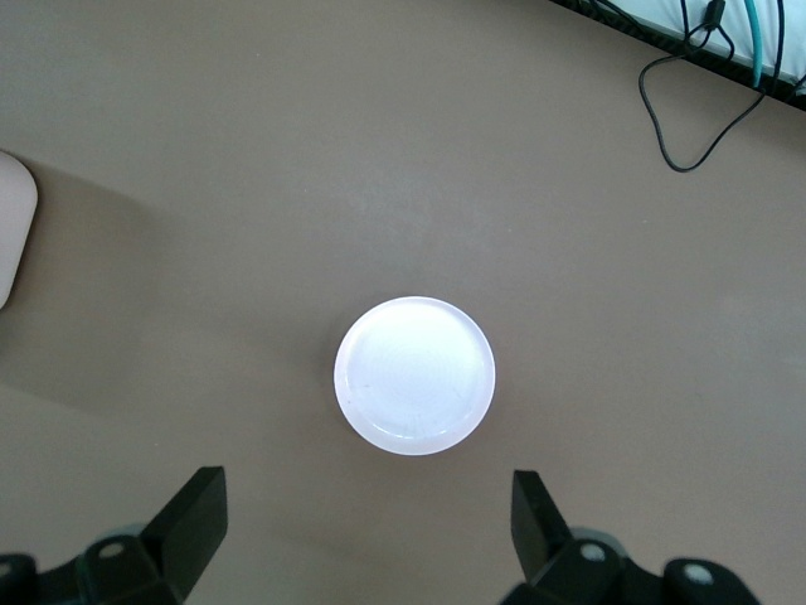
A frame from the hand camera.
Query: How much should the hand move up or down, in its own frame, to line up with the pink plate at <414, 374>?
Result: Down by 6.9 cm
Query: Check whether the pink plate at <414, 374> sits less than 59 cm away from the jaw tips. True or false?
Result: True
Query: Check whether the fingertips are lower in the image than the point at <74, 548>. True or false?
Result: False
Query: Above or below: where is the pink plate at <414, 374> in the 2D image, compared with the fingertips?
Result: Above
